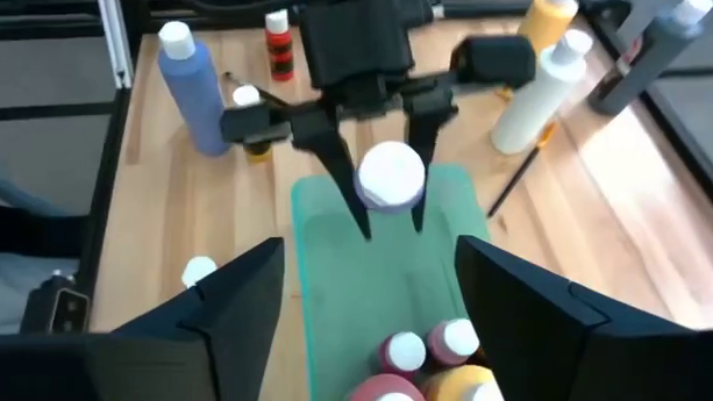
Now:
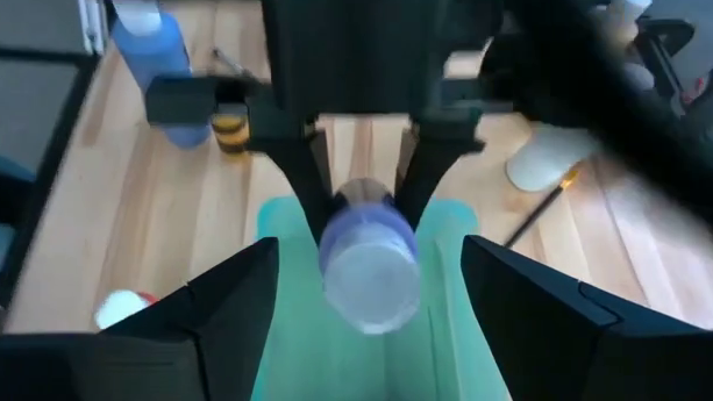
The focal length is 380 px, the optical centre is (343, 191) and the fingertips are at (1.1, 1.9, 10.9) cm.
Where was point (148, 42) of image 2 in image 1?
[185, 65]
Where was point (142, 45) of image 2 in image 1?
[181, 68]
